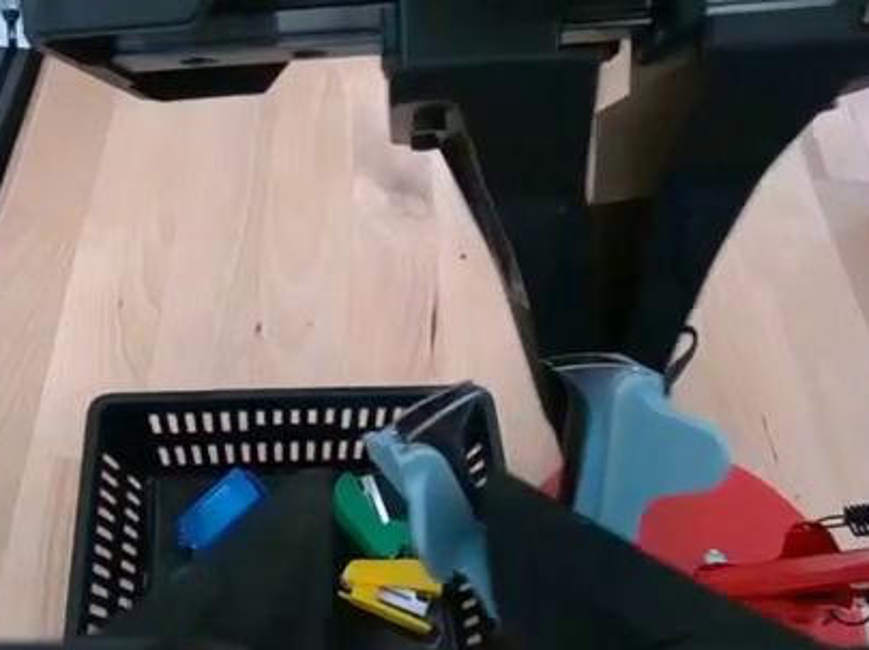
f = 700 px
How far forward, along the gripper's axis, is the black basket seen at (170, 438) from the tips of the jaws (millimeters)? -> 161 mm.
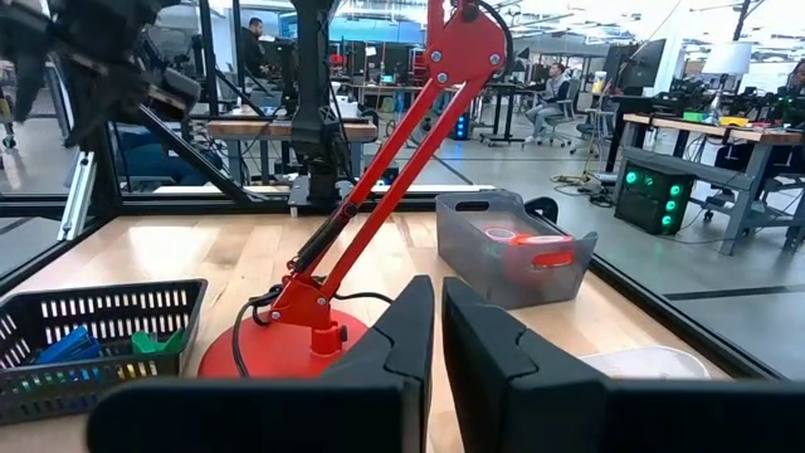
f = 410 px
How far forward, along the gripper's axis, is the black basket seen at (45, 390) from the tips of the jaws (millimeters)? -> 128 mm.
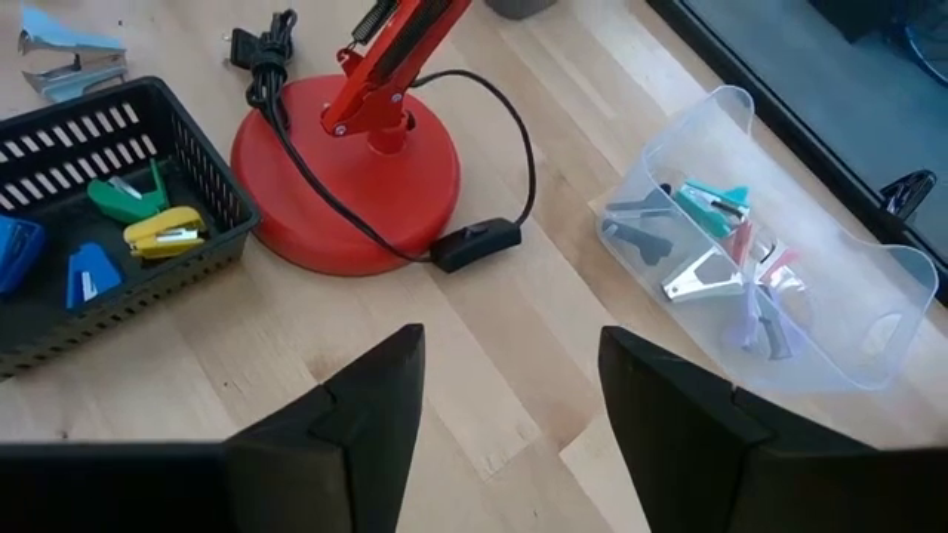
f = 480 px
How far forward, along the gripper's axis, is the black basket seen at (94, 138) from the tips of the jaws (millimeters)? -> 177 mm.
